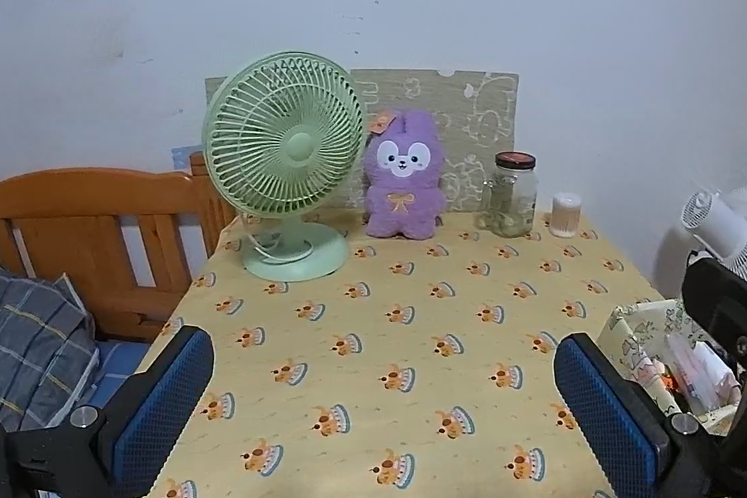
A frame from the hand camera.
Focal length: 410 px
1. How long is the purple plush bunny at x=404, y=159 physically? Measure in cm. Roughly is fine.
22 centimeters
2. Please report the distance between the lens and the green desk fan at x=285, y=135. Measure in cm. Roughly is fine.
47 centimeters
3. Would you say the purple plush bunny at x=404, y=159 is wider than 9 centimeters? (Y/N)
Y
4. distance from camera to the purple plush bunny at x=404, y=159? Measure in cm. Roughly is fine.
69 centimeters
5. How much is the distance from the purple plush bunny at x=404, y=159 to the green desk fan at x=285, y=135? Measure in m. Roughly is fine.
0.27 meters
